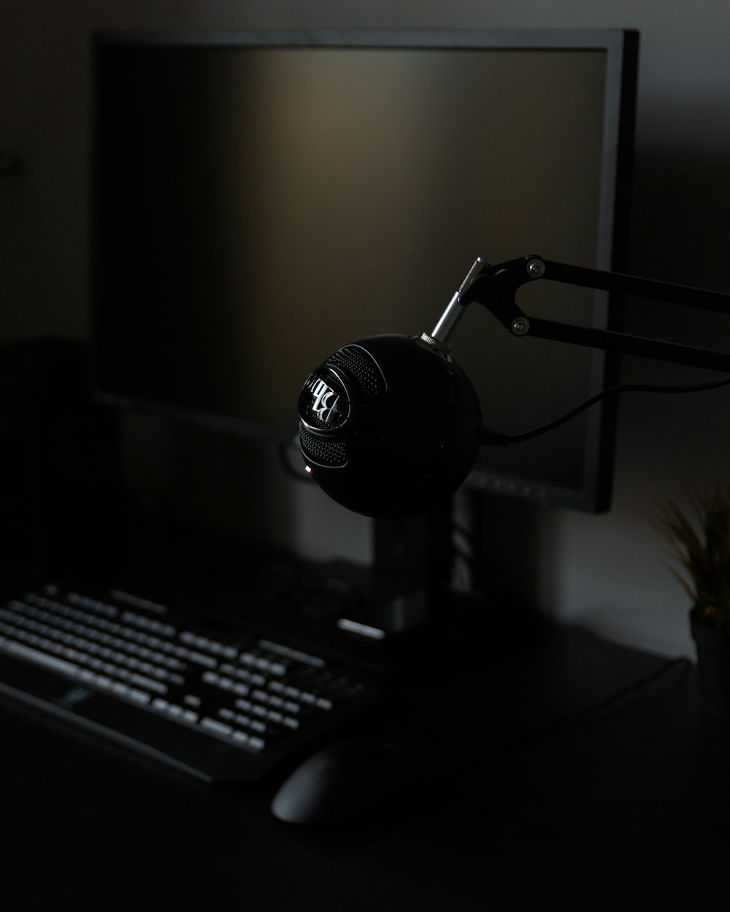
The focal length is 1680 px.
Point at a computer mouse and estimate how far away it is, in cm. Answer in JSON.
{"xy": [342, 783], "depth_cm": 117.2}
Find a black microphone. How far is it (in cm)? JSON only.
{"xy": [389, 426], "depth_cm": 97.2}
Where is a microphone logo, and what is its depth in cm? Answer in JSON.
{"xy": [324, 403], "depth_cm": 98.7}
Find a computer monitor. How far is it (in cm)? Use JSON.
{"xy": [355, 219], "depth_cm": 142.6}
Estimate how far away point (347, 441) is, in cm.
97.8
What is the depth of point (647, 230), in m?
1.402
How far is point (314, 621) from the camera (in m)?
1.513
